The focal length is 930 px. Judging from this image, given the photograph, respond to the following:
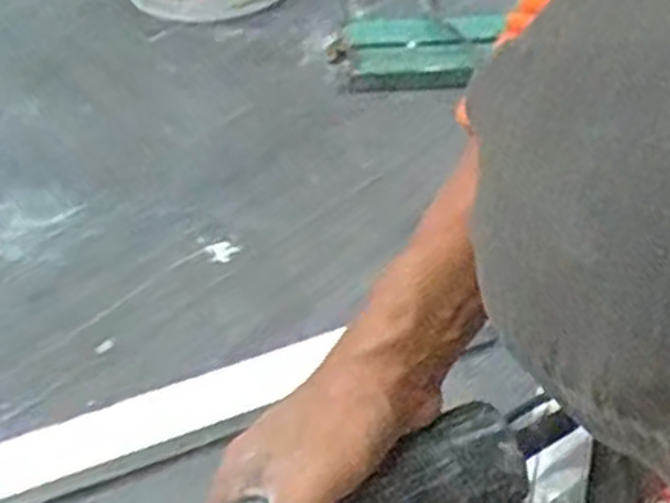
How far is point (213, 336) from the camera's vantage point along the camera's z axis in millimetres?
656

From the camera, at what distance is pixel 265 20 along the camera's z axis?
936 mm

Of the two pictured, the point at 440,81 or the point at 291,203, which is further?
the point at 440,81

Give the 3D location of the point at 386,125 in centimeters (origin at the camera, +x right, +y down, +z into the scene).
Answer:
(4.5, -10.5, 78.9)

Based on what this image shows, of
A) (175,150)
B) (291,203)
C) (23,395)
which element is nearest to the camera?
(23,395)

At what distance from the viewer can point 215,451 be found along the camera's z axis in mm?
578

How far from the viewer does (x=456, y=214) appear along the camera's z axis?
424 mm

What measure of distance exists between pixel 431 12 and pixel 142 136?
28.9 cm

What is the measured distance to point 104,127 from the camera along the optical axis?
0.855 metres

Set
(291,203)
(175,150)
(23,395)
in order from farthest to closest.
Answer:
(175,150) > (291,203) > (23,395)

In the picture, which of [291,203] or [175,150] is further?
[175,150]

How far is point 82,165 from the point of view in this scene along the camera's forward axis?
816mm

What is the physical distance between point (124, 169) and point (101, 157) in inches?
1.24

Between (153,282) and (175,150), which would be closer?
(153,282)

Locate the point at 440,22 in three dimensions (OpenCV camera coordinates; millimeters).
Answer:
(101, -214, 881)

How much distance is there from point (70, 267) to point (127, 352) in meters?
0.105

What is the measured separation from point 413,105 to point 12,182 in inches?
12.93

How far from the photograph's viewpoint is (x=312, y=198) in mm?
739

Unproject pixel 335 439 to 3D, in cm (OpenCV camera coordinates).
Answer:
(0.1, 7.9, 39.6)

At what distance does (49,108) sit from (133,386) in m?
0.352

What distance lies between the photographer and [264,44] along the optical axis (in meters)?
0.914

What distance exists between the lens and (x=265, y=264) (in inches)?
27.50

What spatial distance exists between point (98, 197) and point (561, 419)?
1.485ft
